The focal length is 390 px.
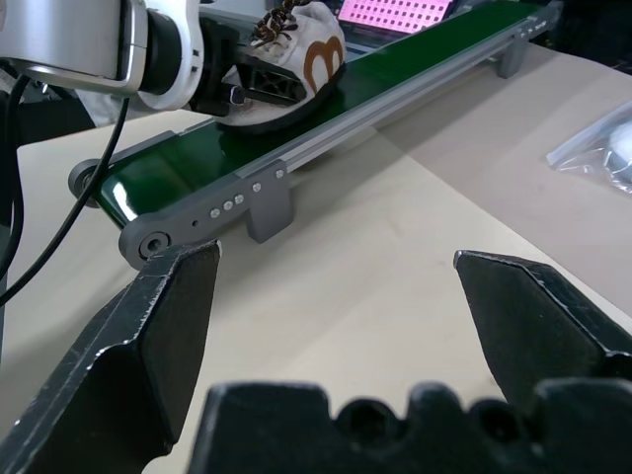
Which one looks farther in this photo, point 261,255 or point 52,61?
point 261,255

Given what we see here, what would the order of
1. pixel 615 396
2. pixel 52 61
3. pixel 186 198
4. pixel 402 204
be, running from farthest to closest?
pixel 402 204
pixel 186 198
pixel 52 61
pixel 615 396

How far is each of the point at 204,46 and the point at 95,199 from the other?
0.438ft

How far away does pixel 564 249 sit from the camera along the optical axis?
11.91 inches

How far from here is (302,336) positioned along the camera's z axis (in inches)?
10.21

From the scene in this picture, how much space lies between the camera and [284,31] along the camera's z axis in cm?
30.2

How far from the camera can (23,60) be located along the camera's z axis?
0.654 feet

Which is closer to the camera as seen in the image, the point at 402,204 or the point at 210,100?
the point at 210,100

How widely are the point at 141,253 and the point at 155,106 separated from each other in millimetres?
101

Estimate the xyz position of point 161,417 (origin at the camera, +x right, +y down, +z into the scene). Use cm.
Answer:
(-2.5, 3.1, 6.4)

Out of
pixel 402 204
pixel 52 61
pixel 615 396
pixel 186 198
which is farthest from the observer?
pixel 402 204

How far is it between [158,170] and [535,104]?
0.45 m

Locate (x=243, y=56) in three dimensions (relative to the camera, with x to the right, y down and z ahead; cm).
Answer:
(-4.9, -12.4, 27.3)

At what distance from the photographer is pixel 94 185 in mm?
278

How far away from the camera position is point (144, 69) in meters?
0.23

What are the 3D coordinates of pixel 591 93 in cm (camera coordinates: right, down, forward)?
(35.1, -17.7, 48.8)

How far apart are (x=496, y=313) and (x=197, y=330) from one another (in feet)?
0.21

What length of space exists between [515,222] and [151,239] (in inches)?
11.27

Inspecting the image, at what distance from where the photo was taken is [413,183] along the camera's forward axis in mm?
376

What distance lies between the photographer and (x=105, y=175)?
0.29 metres

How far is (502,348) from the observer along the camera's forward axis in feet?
0.27

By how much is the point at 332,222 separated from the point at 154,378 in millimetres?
284

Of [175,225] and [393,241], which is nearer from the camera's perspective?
[175,225]
